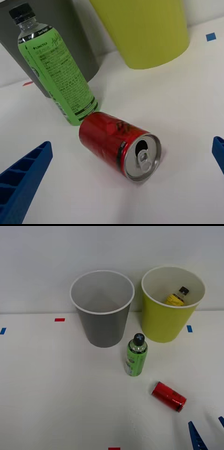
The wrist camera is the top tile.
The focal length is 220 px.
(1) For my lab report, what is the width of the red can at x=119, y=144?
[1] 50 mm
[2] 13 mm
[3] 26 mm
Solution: 1
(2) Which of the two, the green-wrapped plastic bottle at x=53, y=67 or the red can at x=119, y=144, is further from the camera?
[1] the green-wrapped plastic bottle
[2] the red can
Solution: 1
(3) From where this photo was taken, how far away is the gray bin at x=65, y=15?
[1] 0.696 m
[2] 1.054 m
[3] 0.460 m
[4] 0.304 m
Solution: 3
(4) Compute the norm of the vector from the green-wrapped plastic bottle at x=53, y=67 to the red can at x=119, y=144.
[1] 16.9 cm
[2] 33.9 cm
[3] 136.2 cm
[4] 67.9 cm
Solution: 1
